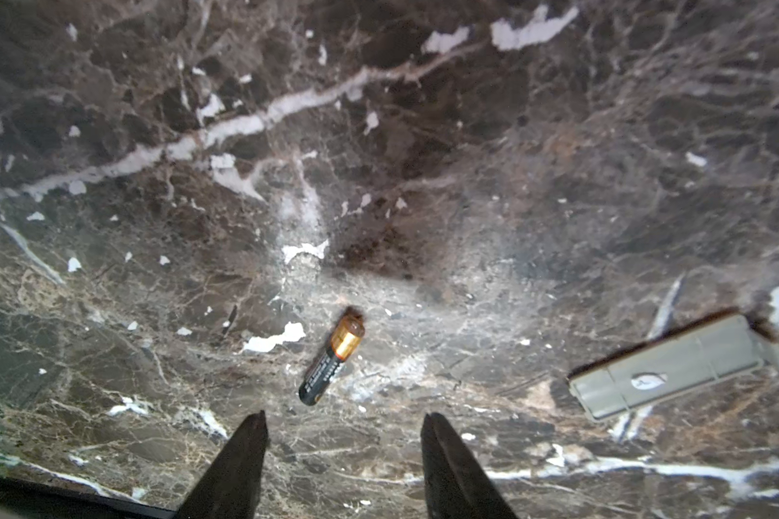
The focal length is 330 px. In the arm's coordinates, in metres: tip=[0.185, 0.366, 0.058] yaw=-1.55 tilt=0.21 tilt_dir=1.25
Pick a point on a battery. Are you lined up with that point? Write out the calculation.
Battery: pixel (348, 335)
Going straight down, the gripper lands at: (356, 346)
Error right in the image ≈ -0.003 m
Error up in the image ≈ 0.005 m
Image right, in the arm's axes = (cos(yaw), sin(yaw)) = (cos(-1.55), sin(-1.55)) = (0.021, -1.000)
Image up, in the arm's axes = (-sin(yaw), cos(yaw)) = (1.000, 0.021)
Move = error right × image right + error up × image up = -0.003 × (0.021, -1.000) + 0.005 × (1.000, 0.021) = (0.005, 0.003) m
New position = tip + move = (0.185, 0.366) + (0.005, 0.003) = (0.190, 0.369) m
Length of the move = √(0.005² + 0.003²) = 0.006 m
Lined up (within 0.02 m)? 0.006 < 0.02, so yes
